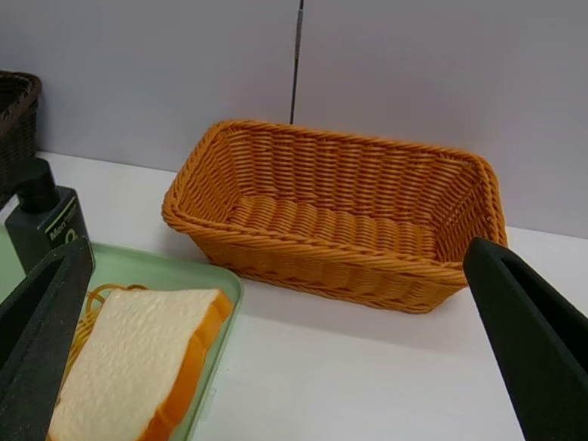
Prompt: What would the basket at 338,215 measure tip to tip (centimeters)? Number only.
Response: 29.3

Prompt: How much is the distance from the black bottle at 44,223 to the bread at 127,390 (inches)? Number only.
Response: 6.4

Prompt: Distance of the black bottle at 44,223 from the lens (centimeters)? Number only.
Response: 39.3

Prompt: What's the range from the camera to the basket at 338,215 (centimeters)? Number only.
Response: 55.6

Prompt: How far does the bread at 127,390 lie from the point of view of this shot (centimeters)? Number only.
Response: 31.8

